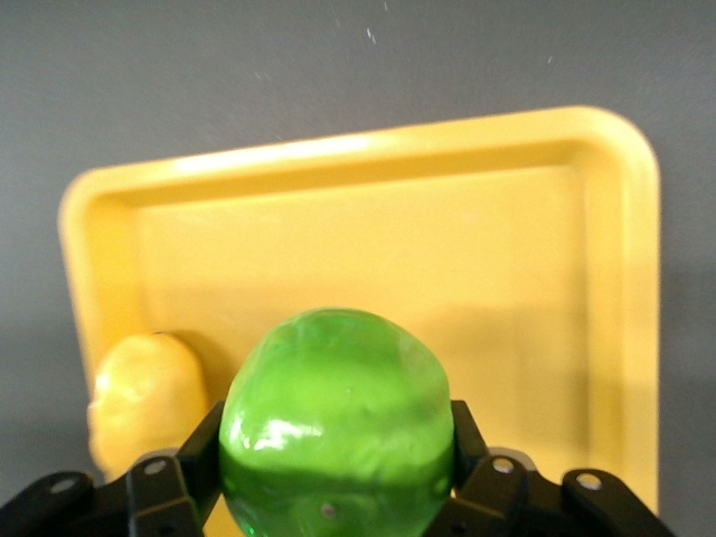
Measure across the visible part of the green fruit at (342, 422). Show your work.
Real span ≈ 6.9 cm
Opposite edges: (220, 422), (453, 422)
Span in pixels = 453 - 220 = 233 px
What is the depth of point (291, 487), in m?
0.11
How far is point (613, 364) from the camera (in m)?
0.21
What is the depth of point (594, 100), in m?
0.21
